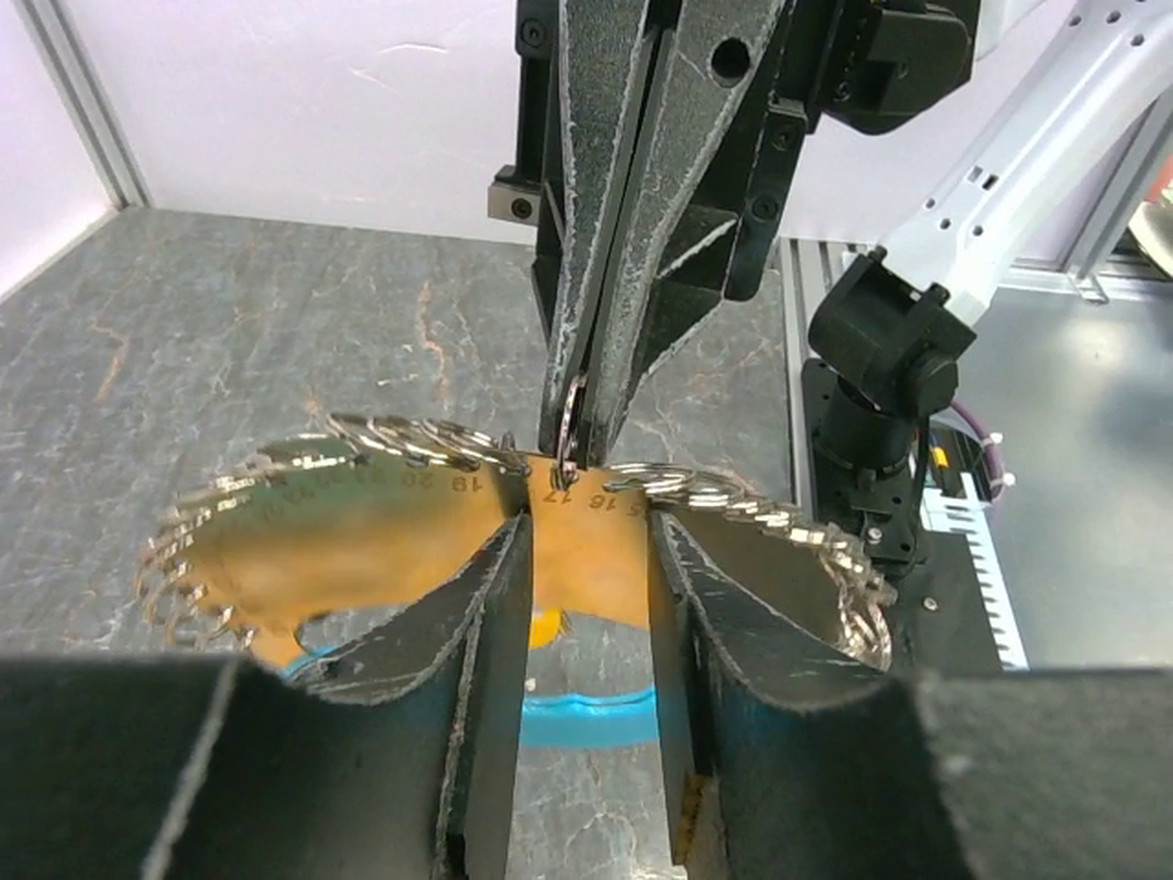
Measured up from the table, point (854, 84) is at twelve inches.
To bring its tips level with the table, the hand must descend ten inches.
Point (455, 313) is zero inches above the table.
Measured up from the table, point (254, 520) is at ten inches.
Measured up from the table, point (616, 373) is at twelve inches.
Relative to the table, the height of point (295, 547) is ten inches.
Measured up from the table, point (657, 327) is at eleven inches.
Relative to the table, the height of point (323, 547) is ten inches.
